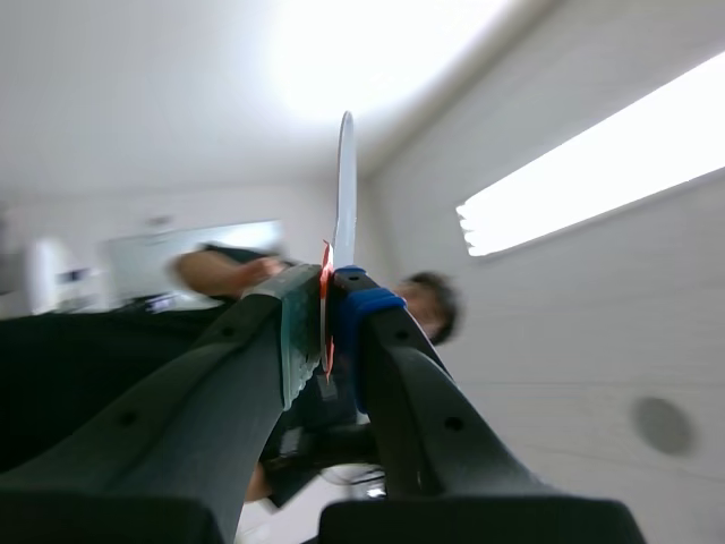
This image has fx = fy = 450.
The spot at <689, 452> appears at a camera distance of 138cm.
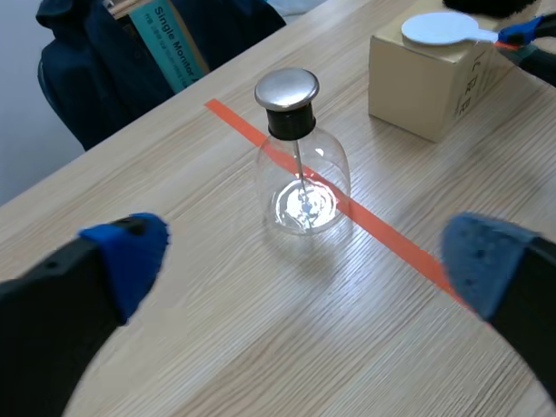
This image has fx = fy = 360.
The spot at <464, 310> appears at a camera distance of 29cm.
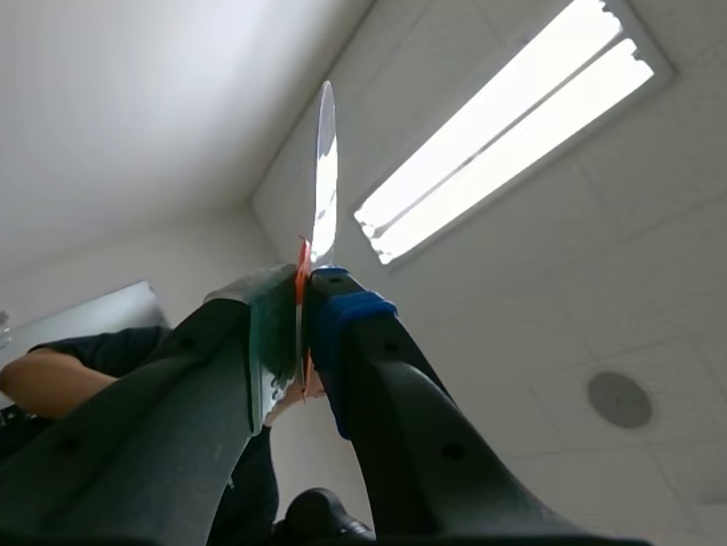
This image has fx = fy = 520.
The two-tube lamp @ <506, 128> appears at a camera distance of 145cm.
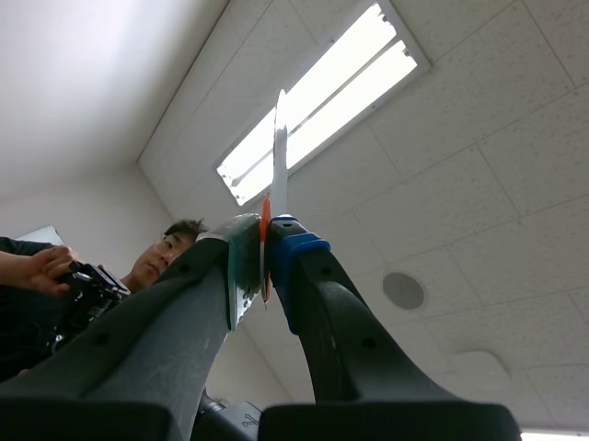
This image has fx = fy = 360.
The spot at <244, 112> appears at a camera distance of 163cm.
